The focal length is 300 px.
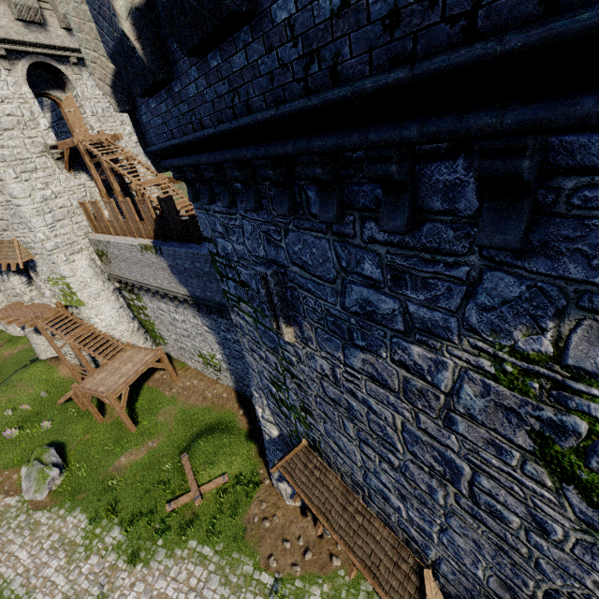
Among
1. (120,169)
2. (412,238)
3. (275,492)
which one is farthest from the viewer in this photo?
(120,169)

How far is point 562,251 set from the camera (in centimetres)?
224

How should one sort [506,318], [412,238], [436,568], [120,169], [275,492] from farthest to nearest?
1. [120,169]
2. [275,492]
3. [436,568]
4. [412,238]
5. [506,318]

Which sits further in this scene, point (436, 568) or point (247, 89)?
point (436, 568)

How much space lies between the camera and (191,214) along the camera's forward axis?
52.9ft

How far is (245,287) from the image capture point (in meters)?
7.73

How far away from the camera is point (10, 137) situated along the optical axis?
16.2 m

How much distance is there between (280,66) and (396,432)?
541 cm

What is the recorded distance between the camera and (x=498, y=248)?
241 cm

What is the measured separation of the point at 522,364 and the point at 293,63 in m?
3.59

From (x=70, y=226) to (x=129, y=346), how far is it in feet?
28.0

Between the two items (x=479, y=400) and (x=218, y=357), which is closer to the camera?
(x=479, y=400)

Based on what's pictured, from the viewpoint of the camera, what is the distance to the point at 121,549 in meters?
12.9

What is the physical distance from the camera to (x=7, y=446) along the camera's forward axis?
18922mm

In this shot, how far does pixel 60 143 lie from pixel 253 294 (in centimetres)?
1881

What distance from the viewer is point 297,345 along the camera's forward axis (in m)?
6.80

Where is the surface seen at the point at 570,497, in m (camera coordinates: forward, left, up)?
(3.09, -2.80, -2.04)

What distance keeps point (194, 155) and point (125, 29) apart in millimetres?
1914

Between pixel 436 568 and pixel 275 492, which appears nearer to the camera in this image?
pixel 436 568

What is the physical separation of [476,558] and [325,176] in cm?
639

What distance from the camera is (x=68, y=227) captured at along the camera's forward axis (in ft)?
62.3

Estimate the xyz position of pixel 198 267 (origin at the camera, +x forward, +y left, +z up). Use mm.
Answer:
(13320, 4475, 1436)

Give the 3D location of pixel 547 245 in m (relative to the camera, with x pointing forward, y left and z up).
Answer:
(2.30, -1.91, 0.41)
